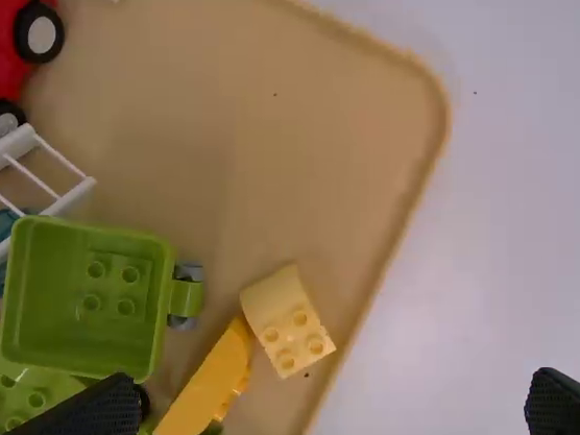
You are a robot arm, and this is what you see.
**Question:** If this photo were mirrored side-to-side, on which side of centre would the red car near <10, 45> be: right or left?
**Answer:** Right.

**Question:** If a bug swapped left and right in a detector, which object would it wrongly call the right one, the pale yellow brick near <287, 320> or the red car near <10, 45>?
**Answer:** The red car.

